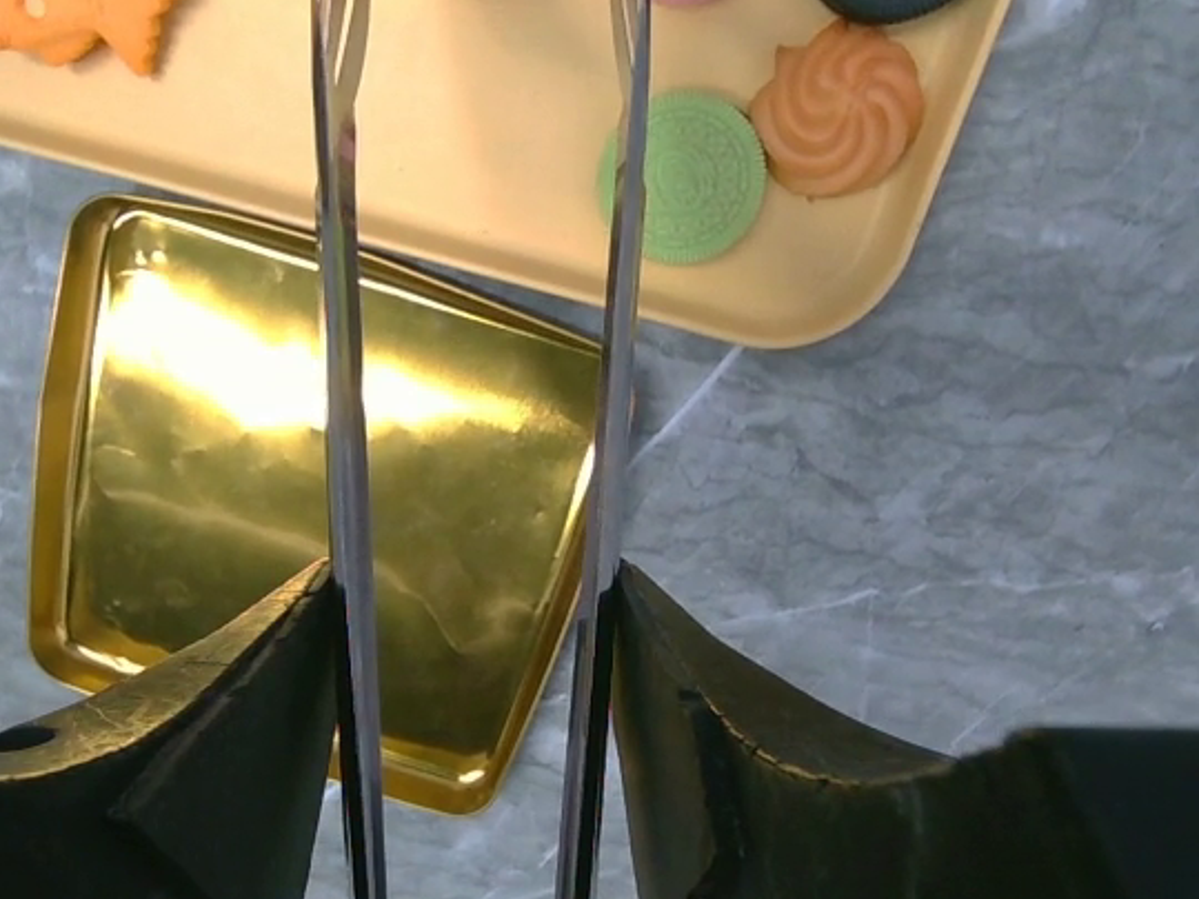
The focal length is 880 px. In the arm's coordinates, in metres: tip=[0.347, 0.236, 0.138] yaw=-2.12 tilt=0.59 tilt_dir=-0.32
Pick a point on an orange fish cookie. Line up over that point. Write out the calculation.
Orange fish cookie: pixel (52, 3)
Where the gripper would land: (553, 414)
Gap right in the image ≈ -0.133 m
Gap up in the image ≈ 0.114 m
Image right, in the arm's axes = (cos(yaw), sin(yaw)) = (cos(-2.12), sin(-2.12)) = (-0.522, -0.853)
Image up, in the arm's axes = (-sin(yaw), cos(yaw)) = (0.853, -0.522)
Move = gap right × image right + gap up × image up = -0.133 × (-0.522, -0.853) + 0.114 × (0.853, -0.522) = (0.167, 0.054) m
Target = tip + move = (0.347, 0.236) + (0.167, 0.054) = (0.514, 0.290) m
Length of the move = √(0.167² + 0.054²) = 0.176 m
Lined up before moving (within 0.02 m)? 0.176 ≥ 0.02, so no
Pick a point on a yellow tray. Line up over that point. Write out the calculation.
Yellow tray: pixel (180, 456)
Where the gripper would land: (553, 414)
Gap right in the image ≈ -0.123 m
Gap up in the image ≈ -0.018 m
Image right, in the arm's axes = (cos(yaw), sin(yaw)) = (cos(-2.12), sin(-2.12)) = (-0.522, -0.853)
Image up, in the arm's axes = (-sin(yaw), cos(yaw)) = (0.853, -0.522)
Move = gap right × image right + gap up × image up = -0.123 × (-0.522, -0.853) + (-0.018) × (0.853, -0.522) = (0.049, 0.114) m
Target = tip + move = (0.347, 0.236) + (0.049, 0.114) = (0.396, 0.350) m
Length of the move = √(0.049² + 0.114²) = 0.124 m
Lined up before moving (within 0.02 m)? 0.124 ≥ 0.02, so no
